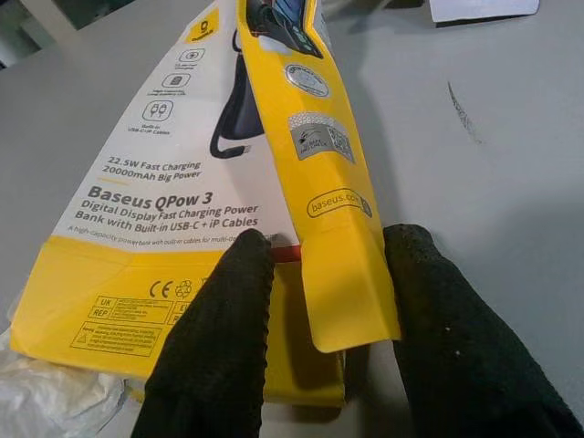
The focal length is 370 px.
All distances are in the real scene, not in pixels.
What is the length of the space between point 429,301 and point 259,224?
0.062 m

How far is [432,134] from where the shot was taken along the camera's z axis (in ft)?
0.445

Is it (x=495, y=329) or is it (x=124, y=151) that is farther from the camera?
(x=124, y=151)

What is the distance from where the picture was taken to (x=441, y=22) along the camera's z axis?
17.8cm

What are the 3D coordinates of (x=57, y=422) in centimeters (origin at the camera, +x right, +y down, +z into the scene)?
(-6.7, 5.7, 10.4)

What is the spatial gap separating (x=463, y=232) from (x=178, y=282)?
3.36 inches

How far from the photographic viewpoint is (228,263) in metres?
0.085

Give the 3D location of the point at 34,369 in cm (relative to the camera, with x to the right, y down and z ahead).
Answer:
(-7.8, 4.5, 11.0)

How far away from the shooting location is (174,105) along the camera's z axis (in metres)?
0.160

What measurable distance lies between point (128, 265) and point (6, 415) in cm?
5.1

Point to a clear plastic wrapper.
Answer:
(45, 401)

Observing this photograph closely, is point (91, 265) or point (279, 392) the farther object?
point (91, 265)

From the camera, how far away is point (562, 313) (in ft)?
0.276

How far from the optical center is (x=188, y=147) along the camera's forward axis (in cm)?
14.8

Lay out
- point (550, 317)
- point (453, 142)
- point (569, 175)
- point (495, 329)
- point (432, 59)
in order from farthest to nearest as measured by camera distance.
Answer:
point (432, 59)
point (453, 142)
point (569, 175)
point (550, 317)
point (495, 329)

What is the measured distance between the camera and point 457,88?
0.146 metres

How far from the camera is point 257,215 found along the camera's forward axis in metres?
0.119

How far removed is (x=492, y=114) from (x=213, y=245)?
107mm
